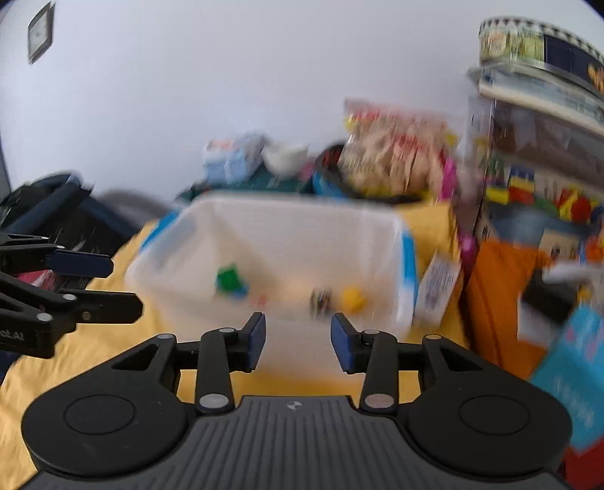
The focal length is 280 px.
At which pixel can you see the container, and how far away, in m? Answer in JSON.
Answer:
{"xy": [287, 234], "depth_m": 0.373}

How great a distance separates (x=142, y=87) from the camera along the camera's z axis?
2.255 ft

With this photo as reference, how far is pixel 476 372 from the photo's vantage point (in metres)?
0.061

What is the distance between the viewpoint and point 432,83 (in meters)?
0.501

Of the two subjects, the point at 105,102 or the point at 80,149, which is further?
the point at 80,149

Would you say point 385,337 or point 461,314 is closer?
point 385,337

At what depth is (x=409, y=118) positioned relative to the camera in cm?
52.7

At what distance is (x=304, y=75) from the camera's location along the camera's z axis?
0.583 meters

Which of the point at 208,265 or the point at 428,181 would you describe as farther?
the point at 428,181

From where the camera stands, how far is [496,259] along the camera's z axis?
1.073ft

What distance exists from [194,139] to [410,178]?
63.2 centimetres

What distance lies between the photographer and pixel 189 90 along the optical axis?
670mm

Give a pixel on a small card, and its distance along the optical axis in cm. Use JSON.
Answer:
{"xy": [438, 290], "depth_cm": 36.1}

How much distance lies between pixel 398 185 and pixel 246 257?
11.82 inches

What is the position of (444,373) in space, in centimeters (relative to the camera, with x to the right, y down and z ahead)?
(3.9, 3.2, 6.4)

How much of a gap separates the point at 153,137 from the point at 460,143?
911 mm

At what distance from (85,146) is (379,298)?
1273mm

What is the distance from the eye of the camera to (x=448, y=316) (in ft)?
1.167

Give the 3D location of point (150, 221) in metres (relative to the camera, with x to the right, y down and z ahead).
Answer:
(-0.602, -0.132, 1.012)

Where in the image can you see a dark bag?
(57, 211)
